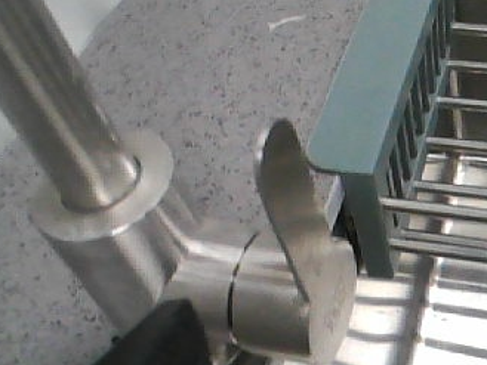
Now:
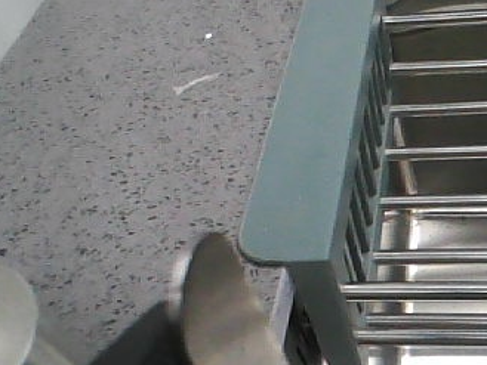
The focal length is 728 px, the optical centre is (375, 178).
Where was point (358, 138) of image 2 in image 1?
[412, 82]
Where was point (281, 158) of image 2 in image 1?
[347, 90]
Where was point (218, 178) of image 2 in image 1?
[295, 101]
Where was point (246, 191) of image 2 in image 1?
[316, 113]
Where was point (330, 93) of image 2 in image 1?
[393, 43]
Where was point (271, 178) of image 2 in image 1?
[337, 104]
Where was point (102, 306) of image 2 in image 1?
[200, 186]
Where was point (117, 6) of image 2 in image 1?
out of view
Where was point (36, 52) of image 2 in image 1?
out of view
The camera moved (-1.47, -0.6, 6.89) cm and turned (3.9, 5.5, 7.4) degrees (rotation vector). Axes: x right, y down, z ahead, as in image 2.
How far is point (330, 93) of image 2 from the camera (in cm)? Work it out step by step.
Match in image 1: (393, 43)
Lens distortion: small
With the camera's turn undone = (393, 43) rotated by (-3.9, -5.5, -7.4) degrees = (309, 97)
Parallax in x = 309 - 330 = -21 px
Pixels from centre = 309 - 375 = -66 px
Depth = (focal length * move right - pixels from centre * move ahead) / parallax = (728 * (-1.47) - (-66) * 6.89) / (-21) = (-1070.16 - (-454.74)) / (-21) = -615.42 / (-21) = 29.3 cm
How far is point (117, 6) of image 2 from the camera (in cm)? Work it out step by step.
Match in image 1: out of view, so can't triangulate
Depth ≈ 42.1 cm
